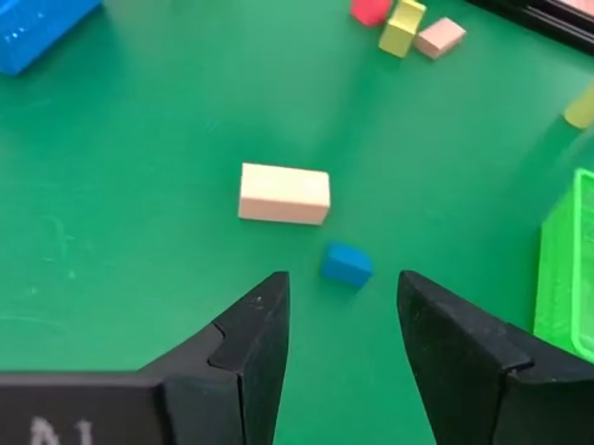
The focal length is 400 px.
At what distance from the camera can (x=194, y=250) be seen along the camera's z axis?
0.874ft

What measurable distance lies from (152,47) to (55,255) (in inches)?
8.25

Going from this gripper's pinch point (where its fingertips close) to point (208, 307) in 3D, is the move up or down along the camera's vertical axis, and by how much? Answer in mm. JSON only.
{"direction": "down", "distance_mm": 32}

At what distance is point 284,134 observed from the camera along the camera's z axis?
33.5cm

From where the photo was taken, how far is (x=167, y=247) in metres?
0.264

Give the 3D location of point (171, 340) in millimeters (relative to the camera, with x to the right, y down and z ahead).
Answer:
(-73, 69, 234)

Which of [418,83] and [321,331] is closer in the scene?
[321,331]

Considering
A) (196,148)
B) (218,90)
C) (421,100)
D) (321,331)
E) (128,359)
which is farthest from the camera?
(421,100)

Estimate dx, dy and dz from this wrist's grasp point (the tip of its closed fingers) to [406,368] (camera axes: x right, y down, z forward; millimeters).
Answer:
(57, 73, 142)

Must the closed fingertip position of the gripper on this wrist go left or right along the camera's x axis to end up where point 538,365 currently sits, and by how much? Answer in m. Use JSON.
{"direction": "right", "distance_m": 0.023}

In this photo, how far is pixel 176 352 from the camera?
64mm

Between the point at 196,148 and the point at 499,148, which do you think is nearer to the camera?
the point at 196,148

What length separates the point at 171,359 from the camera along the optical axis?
6.2 centimetres

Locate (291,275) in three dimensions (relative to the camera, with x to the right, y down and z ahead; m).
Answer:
(-0.004, 0.035, 0.271)

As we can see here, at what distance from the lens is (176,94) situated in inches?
13.22

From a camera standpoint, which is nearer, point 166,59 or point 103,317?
point 103,317

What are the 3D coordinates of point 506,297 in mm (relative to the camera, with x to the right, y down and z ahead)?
(156, 56, 293)

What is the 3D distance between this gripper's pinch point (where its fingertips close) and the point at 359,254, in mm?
159

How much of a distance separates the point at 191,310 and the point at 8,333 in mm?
97

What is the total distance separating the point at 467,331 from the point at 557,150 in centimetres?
40.6

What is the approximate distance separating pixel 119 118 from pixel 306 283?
0.192m

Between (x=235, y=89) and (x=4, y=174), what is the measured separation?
0.184 metres

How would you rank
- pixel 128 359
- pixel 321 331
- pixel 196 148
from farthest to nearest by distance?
pixel 196 148
pixel 321 331
pixel 128 359

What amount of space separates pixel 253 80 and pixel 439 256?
0.724 ft

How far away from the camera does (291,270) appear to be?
0.272m

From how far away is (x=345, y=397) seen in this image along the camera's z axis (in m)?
0.235

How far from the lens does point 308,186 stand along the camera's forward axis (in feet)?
0.907
